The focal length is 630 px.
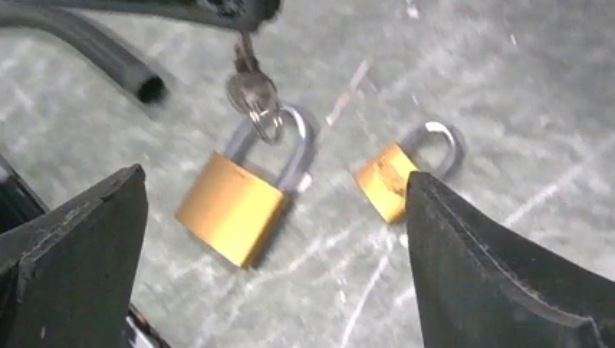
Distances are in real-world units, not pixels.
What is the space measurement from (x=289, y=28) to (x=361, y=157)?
0.388 ft

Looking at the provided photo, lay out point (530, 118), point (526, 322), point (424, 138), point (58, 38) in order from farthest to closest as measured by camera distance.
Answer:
point (58, 38) > point (424, 138) > point (530, 118) > point (526, 322)

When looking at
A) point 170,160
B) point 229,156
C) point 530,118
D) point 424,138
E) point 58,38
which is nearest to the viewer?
point 530,118

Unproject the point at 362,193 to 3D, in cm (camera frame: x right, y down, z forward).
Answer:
(3.2, 1.0, 36.1)

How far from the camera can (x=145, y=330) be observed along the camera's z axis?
40.8 cm

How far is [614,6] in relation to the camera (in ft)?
1.052

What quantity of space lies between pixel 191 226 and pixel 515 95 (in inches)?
8.18

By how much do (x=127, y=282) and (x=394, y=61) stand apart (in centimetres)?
27.6

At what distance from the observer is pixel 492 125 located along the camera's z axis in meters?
0.334

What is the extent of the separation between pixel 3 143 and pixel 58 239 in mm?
516

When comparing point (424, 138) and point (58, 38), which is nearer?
point (424, 138)

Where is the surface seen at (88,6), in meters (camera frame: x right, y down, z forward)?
(-0.060, -0.045, 0.164)

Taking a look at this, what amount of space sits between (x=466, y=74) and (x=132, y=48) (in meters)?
0.287

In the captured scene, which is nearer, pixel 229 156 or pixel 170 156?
pixel 229 156

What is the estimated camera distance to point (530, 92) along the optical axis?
0.329m

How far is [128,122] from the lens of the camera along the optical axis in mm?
480

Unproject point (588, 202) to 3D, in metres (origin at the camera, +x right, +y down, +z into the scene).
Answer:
(0.133, 0.013, 0.300)

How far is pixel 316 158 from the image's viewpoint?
0.384 m

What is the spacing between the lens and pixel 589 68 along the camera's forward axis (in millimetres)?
318

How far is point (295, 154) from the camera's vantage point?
385 millimetres

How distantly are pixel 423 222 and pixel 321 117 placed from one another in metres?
0.269

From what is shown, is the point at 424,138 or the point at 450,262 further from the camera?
the point at 424,138

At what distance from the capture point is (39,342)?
0.299 ft
